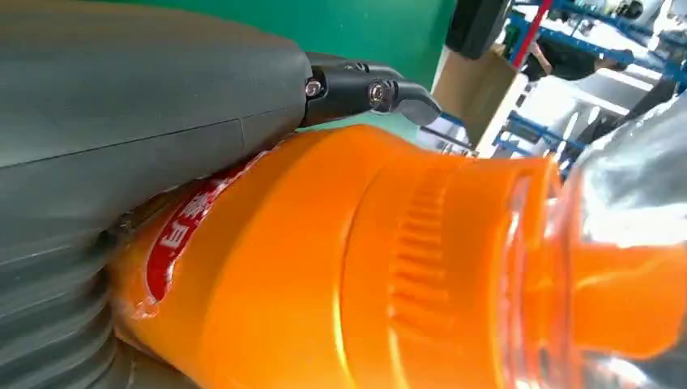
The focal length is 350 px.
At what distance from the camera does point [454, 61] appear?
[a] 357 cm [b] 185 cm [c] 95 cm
c

